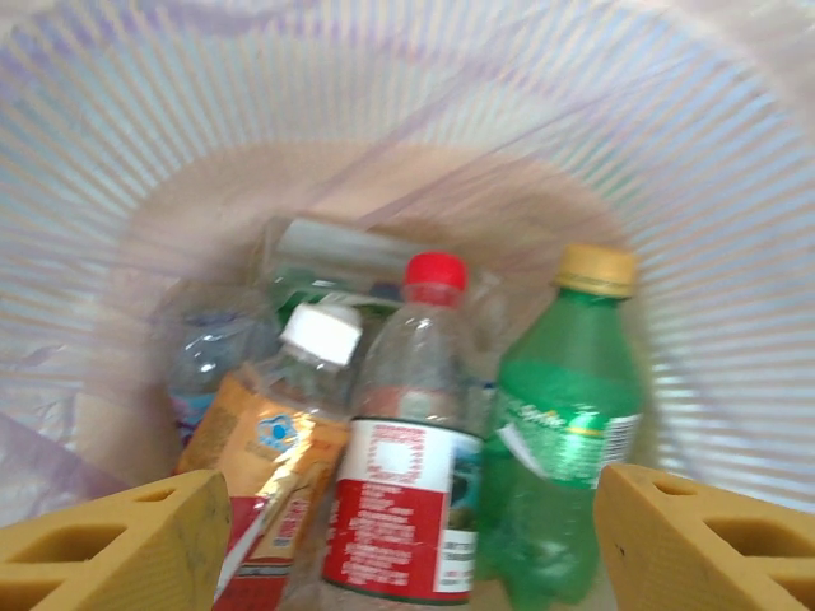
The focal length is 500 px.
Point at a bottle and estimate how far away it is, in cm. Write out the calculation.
Position in the image: (564, 416)
Edge pixels: (490, 415), (630, 443)
Span in pixels = √((630 - 490)² + (443 - 415)²) = 143 px
Physical span ≈ 5.7 cm
Distance = focal length · physical span / span in pixels = 500 · 5.7 / 143 = 19.9 cm
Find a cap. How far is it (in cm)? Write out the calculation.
Position in the image: (599, 270)
Edge pixels: (561, 264), (635, 276)
Span in pixels = √((635 - 561)² + (276 - 264)²) = 75 px
Physical span ≈ 3.1 cm
Distance = focal length · physical span / span in pixels = 500 · 3.1 / 75 = 20.7 cm
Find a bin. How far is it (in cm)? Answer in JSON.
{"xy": [497, 130], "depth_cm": 19.7}
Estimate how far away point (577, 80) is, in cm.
17.1
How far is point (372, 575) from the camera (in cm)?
18.8
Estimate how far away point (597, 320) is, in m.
0.209
